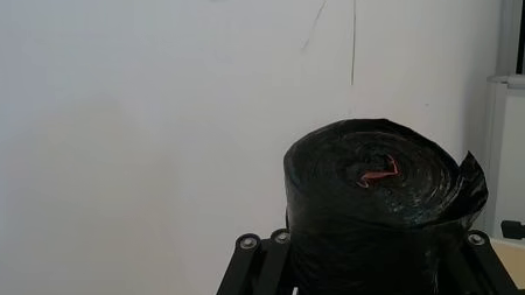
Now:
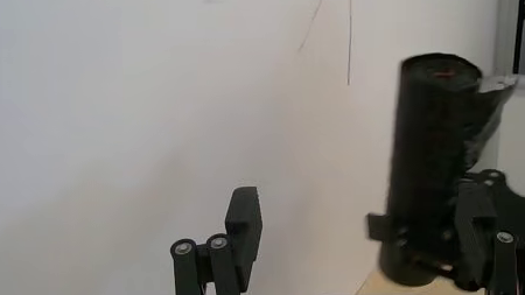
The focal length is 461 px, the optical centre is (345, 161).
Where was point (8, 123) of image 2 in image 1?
[16, 119]
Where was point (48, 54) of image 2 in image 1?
[55, 51]
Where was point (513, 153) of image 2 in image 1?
[516, 153]
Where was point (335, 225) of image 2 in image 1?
hidden
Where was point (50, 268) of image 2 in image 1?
[57, 264]
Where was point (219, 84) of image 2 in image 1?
[224, 82]
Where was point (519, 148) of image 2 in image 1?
[522, 148]
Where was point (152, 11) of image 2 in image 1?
[158, 9]
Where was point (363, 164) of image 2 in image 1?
hidden
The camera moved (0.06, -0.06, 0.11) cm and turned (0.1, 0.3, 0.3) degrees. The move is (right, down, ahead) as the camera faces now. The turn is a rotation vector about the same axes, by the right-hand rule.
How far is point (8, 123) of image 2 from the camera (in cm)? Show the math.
In image 1: (16, 119)
Lens distortion: small
Without the rotation = (16, 119) rotated by (-0.1, -0.3, -0.3) degrees = (12, 121)
Disparity in x = 12 - 8 = 4 px, too small to triangulate
Depth ≈ 16.2 cm
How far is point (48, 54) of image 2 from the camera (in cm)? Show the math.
In image 1: (55, 51)
Lens distortion: small
Without the rotation = (55, 51) rotated by (-0.1, -0.3, -0.3) degrees = (51, 53)
Disparity in x = 51 - 48 = 3 px, too small to triangulate
Depth ≈ 17.0 cm
